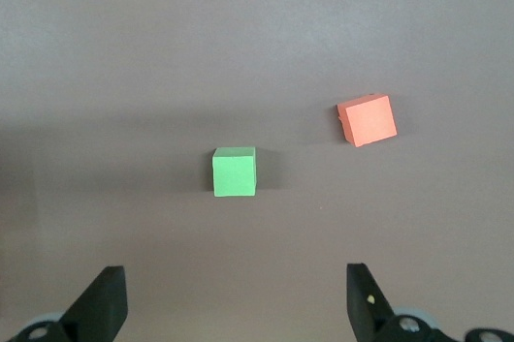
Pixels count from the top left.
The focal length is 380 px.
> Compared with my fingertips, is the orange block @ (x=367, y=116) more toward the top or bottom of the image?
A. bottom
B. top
B.
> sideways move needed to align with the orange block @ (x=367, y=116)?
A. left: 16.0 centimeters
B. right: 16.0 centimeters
B.
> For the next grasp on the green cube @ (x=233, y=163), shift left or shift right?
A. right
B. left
B.
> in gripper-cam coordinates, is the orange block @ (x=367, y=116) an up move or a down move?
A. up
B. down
A.
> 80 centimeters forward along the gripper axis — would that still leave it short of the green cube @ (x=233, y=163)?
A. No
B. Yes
A.
